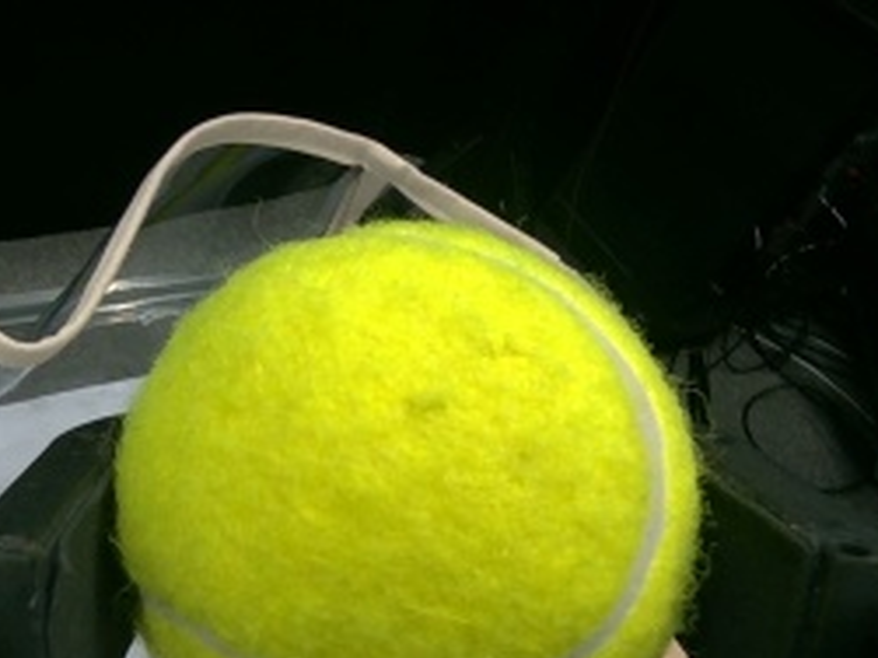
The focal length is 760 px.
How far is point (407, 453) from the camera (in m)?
0.07
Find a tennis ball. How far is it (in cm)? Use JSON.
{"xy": [407, 470], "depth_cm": 6.9}
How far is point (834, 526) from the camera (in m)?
0.07
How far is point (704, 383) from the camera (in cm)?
155.2
